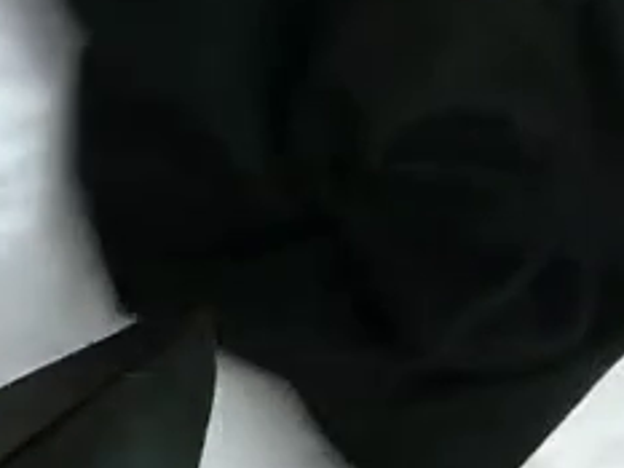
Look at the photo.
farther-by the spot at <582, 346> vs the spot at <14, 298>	4.2 cm
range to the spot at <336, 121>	16.7 cm
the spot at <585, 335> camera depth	19.3 cm
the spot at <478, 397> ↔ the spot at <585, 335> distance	3.2 cm
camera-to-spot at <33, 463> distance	7.4 cm
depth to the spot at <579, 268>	19.1 cm
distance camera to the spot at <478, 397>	18.0 cm
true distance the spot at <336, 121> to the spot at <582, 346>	7.9 cm
